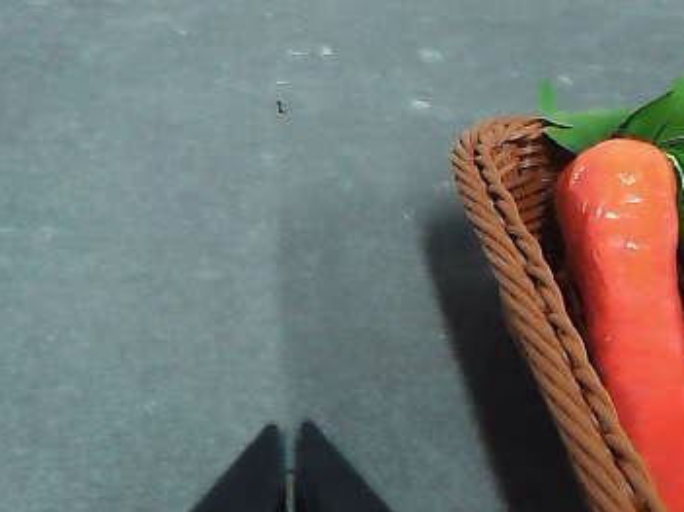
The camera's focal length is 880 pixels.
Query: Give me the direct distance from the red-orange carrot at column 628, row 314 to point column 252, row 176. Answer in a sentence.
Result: The actual distance between the red-orange carrot at column 628, row 314 and point column 252, row 176 is close to 0.198 metres.
